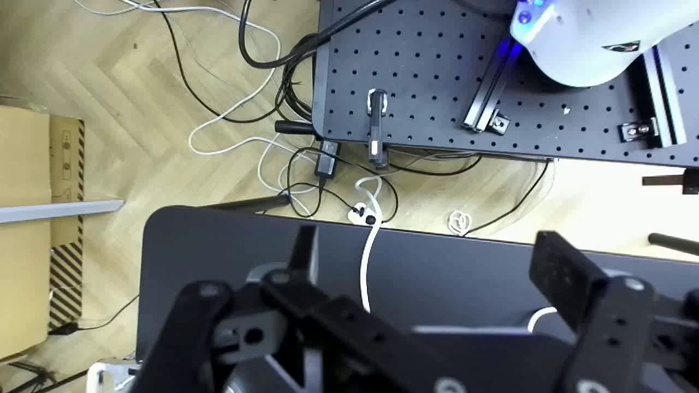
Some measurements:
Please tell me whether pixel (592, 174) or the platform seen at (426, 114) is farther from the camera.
pixel (592, 174)
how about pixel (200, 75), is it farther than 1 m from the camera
yes
